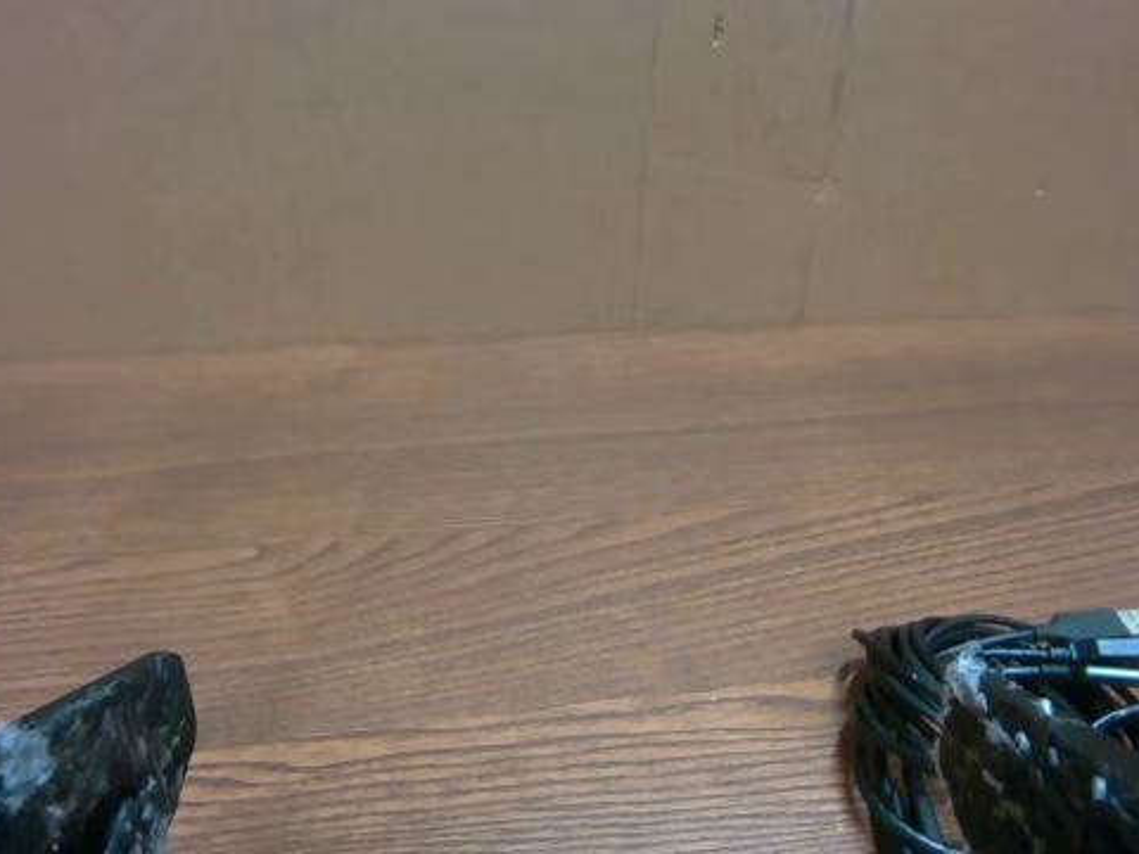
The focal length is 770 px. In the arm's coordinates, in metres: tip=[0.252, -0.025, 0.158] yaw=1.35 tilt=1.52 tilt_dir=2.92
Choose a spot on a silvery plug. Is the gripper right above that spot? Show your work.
Silvery plug: at (1130, 639)
Spot straight below the gripper: below the picture
Gap right in the picture ≈ 0.224 m
Gap up in the picture ≈ 0.157 m
Picture right, in the arm's axes = (cos(yaw), sin(yaw)) = (cos(1.35), sin(1.35)) = (0.219, 0.976)
Picture up, in the arm's axes = (-sin(yaw), cos(yaw)) = (-0.976, 0.219)
Move = gap right · picture right + gap up · picture up = 0.224 · (0.219, 0.976) + 0.157 · (-0.976, 0.219) = (-0.104, 0.253) m
New position = tip + move = (0.252, -0.025) + (-0.104, 0.253) = (0.148, 0.228) m
Length of the move = √((-0.104)² + 0.253²) = 0.274 m
Lined up (within 0.02 m)? 0.274 ≥ 0.02, so no
